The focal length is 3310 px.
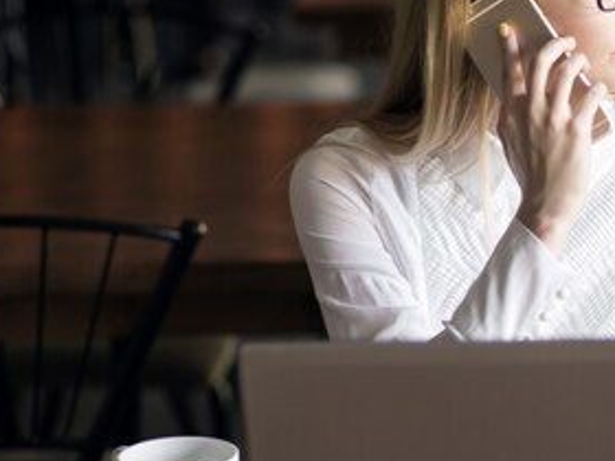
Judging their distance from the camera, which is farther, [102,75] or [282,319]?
[102,75]

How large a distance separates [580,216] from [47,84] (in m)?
6.50

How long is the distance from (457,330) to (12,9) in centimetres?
617

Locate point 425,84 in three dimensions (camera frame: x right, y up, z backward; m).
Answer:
(0.11, 0.14, -3.21)

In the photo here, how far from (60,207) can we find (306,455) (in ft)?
7.89

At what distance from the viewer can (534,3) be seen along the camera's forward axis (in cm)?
293

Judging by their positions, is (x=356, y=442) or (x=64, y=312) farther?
(x=64, y=312)

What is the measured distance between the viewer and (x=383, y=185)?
326 cm

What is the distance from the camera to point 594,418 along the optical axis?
7.28ft

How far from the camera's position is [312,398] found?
7.34ft

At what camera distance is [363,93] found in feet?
26.1

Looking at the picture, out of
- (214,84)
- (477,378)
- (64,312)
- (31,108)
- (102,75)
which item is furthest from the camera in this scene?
(102,75)

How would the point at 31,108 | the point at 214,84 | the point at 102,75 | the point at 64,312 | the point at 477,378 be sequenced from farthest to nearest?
the point at 102,75, the point at 214,84, the point at 31,108, the point at 64,312, the point at 477,378

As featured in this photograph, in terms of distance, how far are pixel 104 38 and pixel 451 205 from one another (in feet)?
22.4

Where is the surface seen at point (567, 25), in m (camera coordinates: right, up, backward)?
(0.24, 0.19, -3.09)

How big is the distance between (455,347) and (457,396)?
4cm

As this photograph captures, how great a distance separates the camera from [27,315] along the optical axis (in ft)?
14.0

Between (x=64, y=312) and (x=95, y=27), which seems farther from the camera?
(x=95, y=27)

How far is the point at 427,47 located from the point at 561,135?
0.32 m

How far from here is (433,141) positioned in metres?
3.24

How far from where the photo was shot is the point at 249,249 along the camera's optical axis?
4279mm

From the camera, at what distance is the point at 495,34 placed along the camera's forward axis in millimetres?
2930

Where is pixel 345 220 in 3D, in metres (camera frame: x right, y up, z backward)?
(0.04, 0.01, -3.23)
